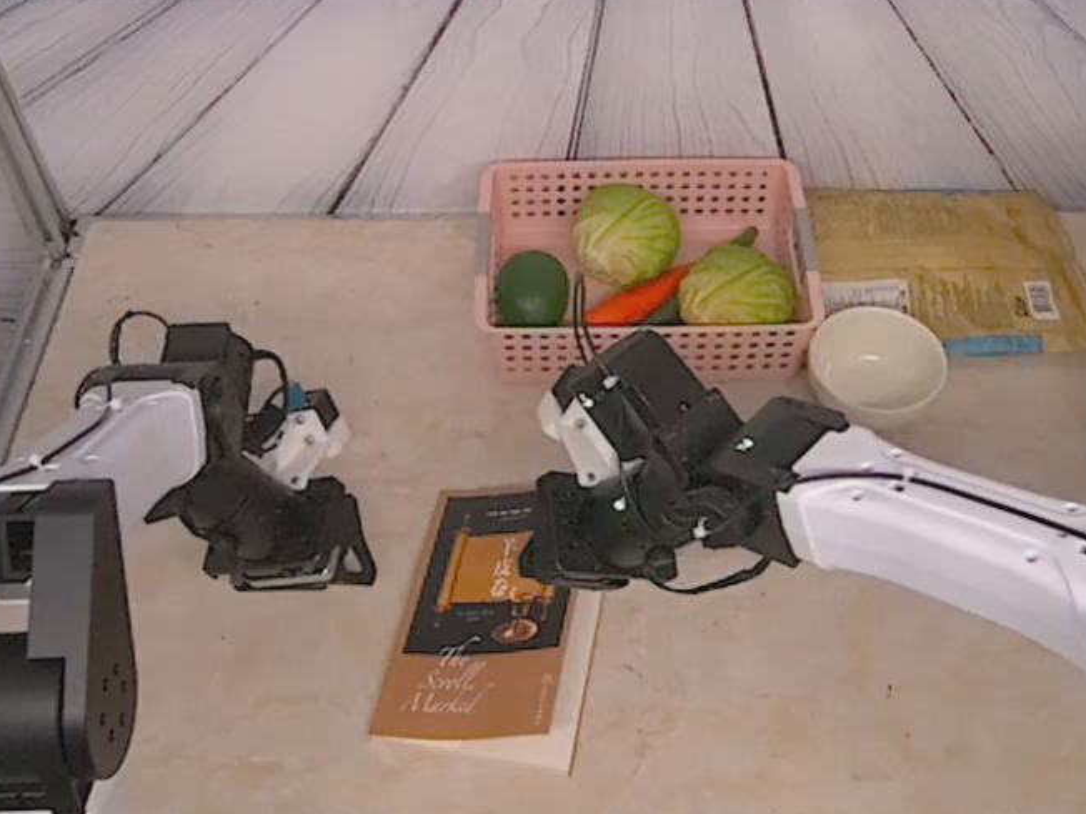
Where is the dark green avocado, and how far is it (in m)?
(530, 288), 1.126 m
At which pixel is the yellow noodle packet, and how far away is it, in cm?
(1000, 272), 116.3 cm
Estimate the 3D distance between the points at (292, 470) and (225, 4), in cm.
44.0
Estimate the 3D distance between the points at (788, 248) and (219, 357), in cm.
53.7
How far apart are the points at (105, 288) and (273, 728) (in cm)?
49.0
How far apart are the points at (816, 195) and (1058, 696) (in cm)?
51.6
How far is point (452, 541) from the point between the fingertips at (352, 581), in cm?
8.5
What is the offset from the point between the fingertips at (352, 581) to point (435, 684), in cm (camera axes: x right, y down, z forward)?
6.8, 6.5, -4.5
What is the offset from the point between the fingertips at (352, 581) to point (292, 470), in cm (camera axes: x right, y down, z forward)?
-3.2, -9.2, -6.0
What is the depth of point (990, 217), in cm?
122.2
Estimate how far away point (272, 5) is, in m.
1.094
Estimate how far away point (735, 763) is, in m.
0.892
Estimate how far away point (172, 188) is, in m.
1.251
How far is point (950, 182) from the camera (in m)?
1.241
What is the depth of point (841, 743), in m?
0.897
